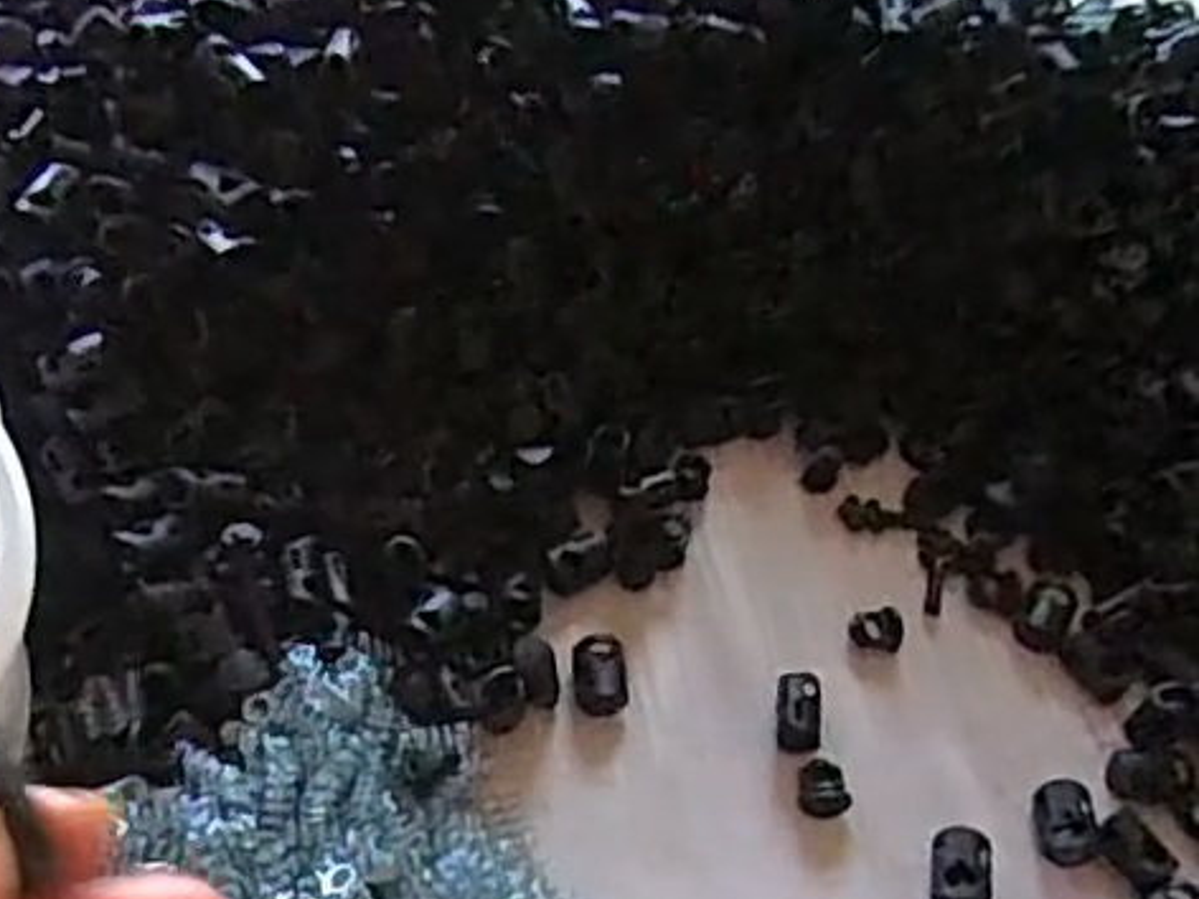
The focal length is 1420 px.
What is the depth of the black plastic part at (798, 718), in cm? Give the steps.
Edges: (798, 672), (798, 755)
Physical span ≈ 2.2 cm
Span in the image = 755 - 672 = 83 px
Depth = focal length × physical span / span in the image = 1420 × 2.2 / 83 = 37.6 cm
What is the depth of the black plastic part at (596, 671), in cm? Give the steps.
Edges: (600, 634), (600, 718)
Physical span ≈ 2.2 cm
Span in the image = 718 - 634 = 84 px
Depth = focal length × physical span / span in the image = 1420 × 2.2 / 84 = 37.2 cm
